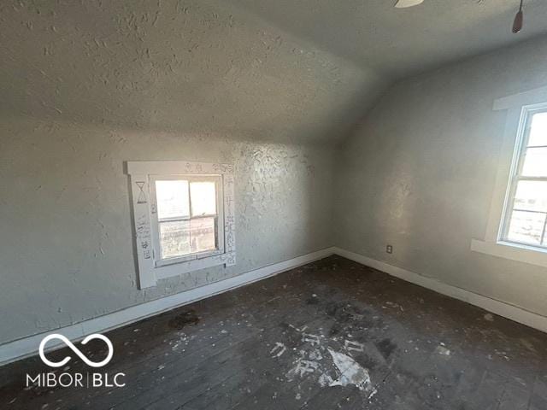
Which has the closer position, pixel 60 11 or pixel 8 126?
pixel 60 11

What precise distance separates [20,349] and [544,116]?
4543 mm

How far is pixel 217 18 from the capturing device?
1.53m

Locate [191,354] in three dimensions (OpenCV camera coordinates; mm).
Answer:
(-619, 1131, 1812)

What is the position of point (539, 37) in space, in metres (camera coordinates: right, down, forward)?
(2.15, -1.36, 1.93)

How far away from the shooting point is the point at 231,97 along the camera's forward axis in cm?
215

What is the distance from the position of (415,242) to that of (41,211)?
142 inches

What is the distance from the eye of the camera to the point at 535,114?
2.06 meters

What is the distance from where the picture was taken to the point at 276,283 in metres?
2.94

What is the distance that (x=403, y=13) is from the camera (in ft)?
5.32

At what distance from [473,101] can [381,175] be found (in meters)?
1.15

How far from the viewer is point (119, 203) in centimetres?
204

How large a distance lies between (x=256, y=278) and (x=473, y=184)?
2.55 m

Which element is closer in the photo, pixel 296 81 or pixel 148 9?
pixel 148 9

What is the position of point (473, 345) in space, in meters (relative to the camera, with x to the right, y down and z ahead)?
(1.59, 1.11, 1.89)

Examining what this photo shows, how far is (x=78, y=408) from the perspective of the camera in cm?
138

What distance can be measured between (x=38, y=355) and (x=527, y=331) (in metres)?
3.93

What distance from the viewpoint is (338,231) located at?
12.4 ft

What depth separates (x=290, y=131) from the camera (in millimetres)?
2906

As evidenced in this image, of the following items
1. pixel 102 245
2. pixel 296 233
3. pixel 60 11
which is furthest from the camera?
pixel 296 233

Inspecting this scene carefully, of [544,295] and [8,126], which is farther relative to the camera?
[544,295]

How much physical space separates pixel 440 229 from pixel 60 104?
142 inches

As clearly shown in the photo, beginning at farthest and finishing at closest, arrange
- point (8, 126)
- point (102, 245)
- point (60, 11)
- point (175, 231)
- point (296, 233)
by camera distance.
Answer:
1. point (296, 233)
2. point (175, 231)
3. point (102, 245)
4. point (8, 126)
5. point (60, 11)
